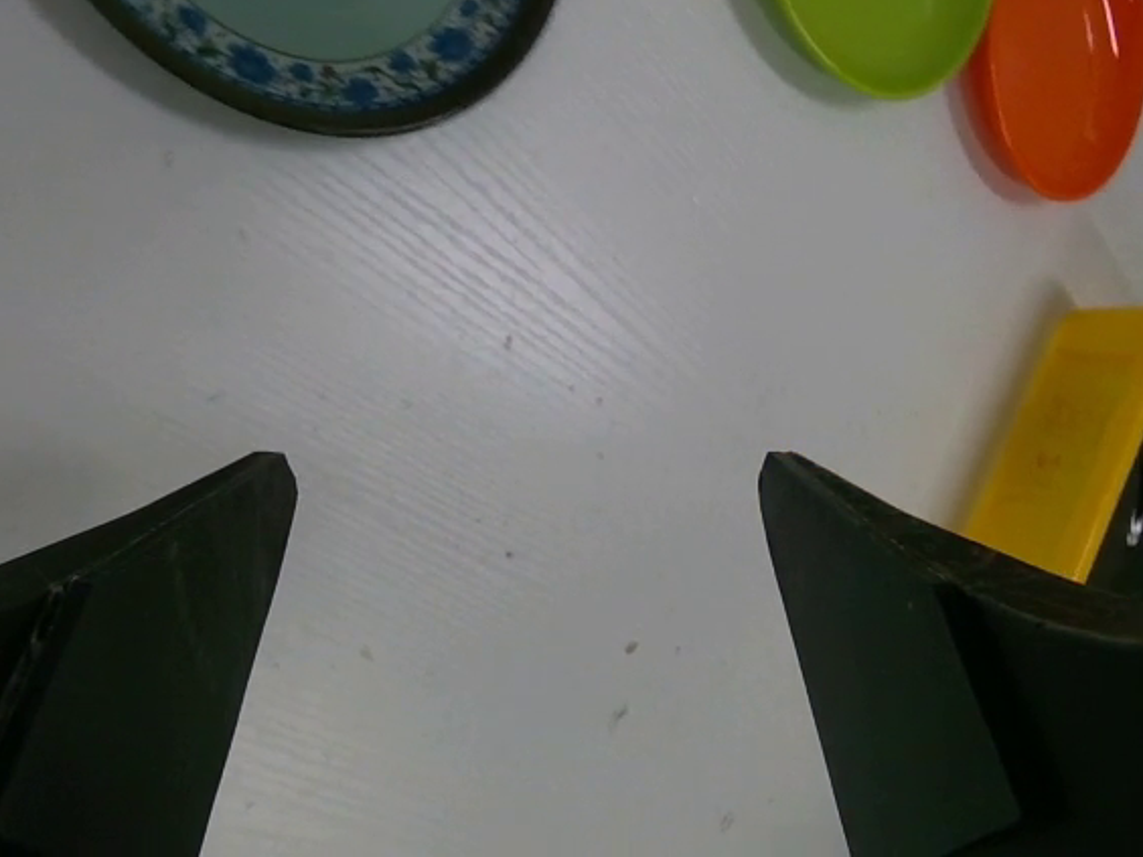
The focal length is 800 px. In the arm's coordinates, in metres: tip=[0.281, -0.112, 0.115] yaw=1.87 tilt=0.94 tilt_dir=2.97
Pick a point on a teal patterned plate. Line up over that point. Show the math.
Teal patterned plate: at (329, 7)
Where the gripper would land: (353, 412)
Gap right in the image ≈ -0.005 m
Gap up in the image ≈ 0.115 m
Image right, in the arm's axes = (cos(yaw), sin(yaw)) = (cos(1.87), sin(1.87)) = (-0.295, 0.956)
Image up, in the arm's axes = (-sin(yaw), cos(yaw)) = (-0.956, -0.295)
Move = gap right · image right + gap up · image up = -0.005 · (-0.295, 0.956) + 0.115 · (-0.956, -0.295) = (-0.108, -0.039) m
Target = tip + move = (0.281, -0.112) + (-0.108, -0.039) = (0.173, -0.151) m
Length of the move = √((-0.108)² + (-0.039)²) = 0.115 m
Lined up to begin with (within 0.02 m)? 0.115 ≥ 0.02, so no
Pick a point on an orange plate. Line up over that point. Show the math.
Orange plate: at (1062, 61)
Where the gripper would land: (353, 412)
Gap right in the image ≈ 0.372 m
Gap up in the image ≈ 0.156 m
Image right, in the arm's axes = (cos(yaw), sin(yaw)) = (cos(1.87), sin(1.87)) = (-0.295, 0.956)
Image up, in the arm's axes = (-sin(yaw), cos(yaw)) = (-0.956, -0.295)
Move = gap right · image right + gap up · image up = 0.372 · (-0.295, 0.956) + 0.156 · (-0.956, -0.295) = (-0.259, 0.310) m
Target = tip + move = (0.281, -0.112) + (-0.259, 0.310) = (0.022, 0.198) m
Length of the move = √((-0.259)² + 0.310²) = 0.404 m
Lined up to begin with (within 0.02 m)? 0.404 ≥ 0.02, so no
